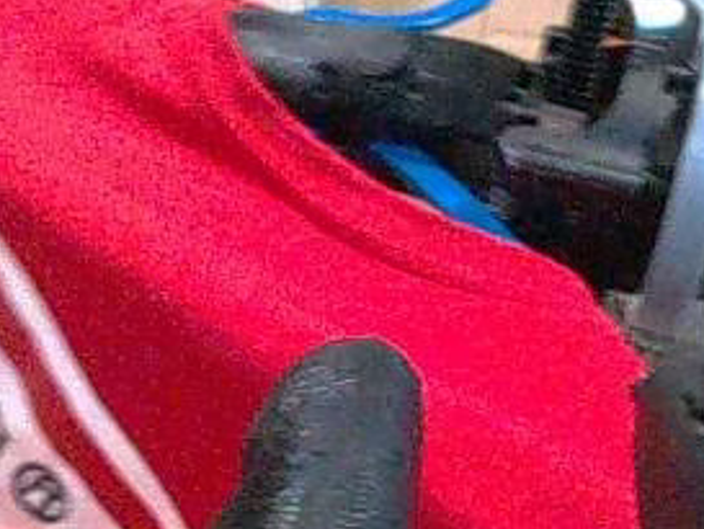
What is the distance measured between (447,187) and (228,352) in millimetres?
58

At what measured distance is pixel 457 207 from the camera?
0.693ft

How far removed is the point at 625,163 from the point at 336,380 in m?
0.131

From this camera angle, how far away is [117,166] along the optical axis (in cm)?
21.6

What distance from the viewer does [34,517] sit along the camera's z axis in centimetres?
23.6

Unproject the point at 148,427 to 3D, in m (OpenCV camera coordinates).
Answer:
(-0.040, 0.032, 0.209)

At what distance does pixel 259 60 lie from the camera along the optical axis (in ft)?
0.744

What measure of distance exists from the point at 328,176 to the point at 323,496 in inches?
5.68

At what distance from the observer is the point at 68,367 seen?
0.217m

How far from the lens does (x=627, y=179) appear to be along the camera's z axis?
199 millimetres

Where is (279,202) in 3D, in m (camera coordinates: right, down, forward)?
(-0.014, -0.012, 0.213)

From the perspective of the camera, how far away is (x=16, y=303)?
0.220m

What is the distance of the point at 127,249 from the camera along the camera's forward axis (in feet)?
0.664

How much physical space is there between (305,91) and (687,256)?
0.283 feet

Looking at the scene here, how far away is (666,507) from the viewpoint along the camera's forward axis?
81 millimetres

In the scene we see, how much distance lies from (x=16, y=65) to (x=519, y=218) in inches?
4.61

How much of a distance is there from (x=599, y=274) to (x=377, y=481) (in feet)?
0.480

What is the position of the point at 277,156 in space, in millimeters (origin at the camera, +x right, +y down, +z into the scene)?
(-15, -22, 214)
